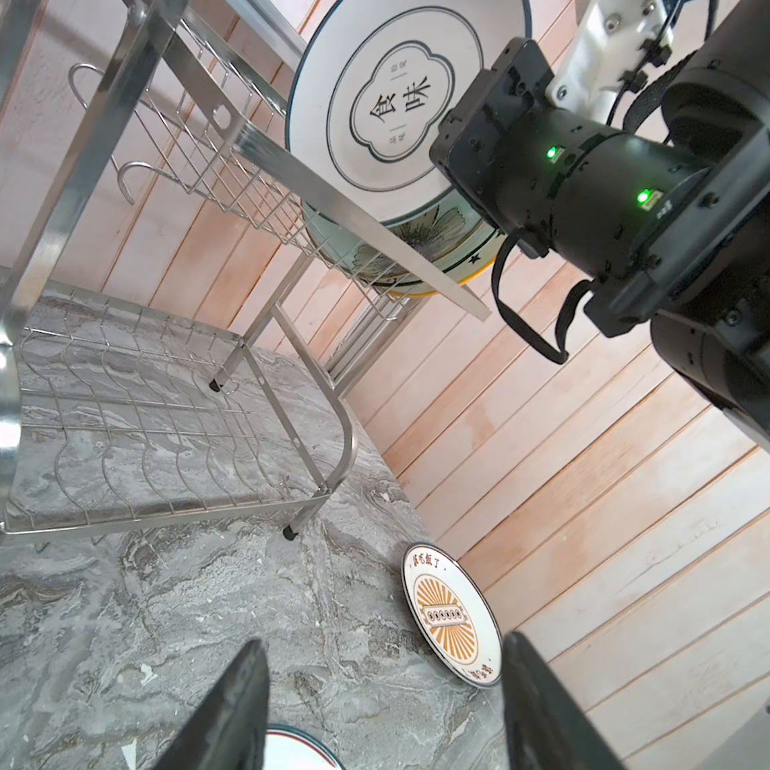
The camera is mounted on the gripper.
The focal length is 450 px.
Prompt: How far away is the quatrefoil plate seen at (394, 88) from the hand's fingertips? Reply in plain English.
Response: Distance from the fingertips to the quatrefoil plate seen at (394, 88): 37 cm.

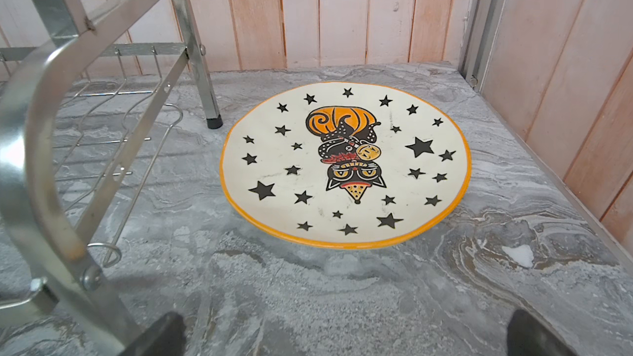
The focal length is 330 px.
Prompt: How far away is the rack leg seen at (47, 179) from the hand's fingertips? Reply in plain English.
Response: Distance from the fingertips to the rack leg seen at (47, 179): 13 cm.

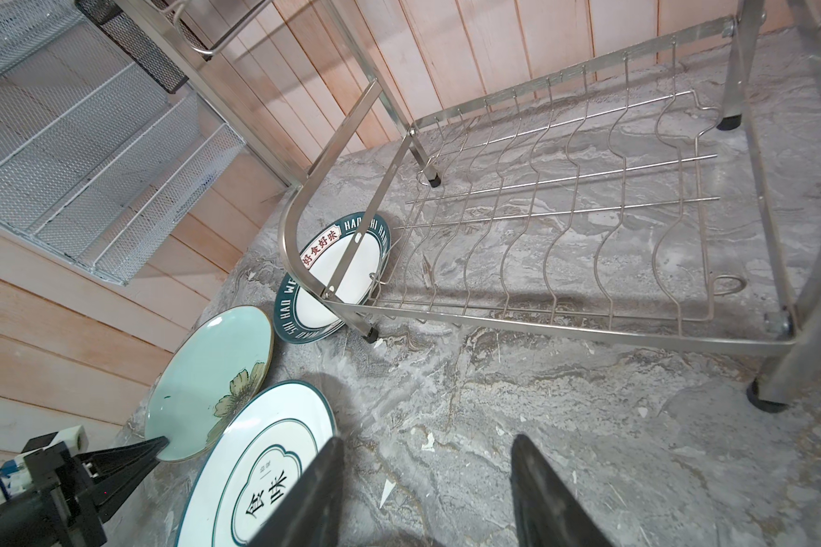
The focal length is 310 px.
Prompt: How far away is the dish rack seen at (558, 203) from the hand's fingertips? Reply in plain English.
Response: Distance from the fingertips to the dish rack seen at (558, 203): 30 cm.

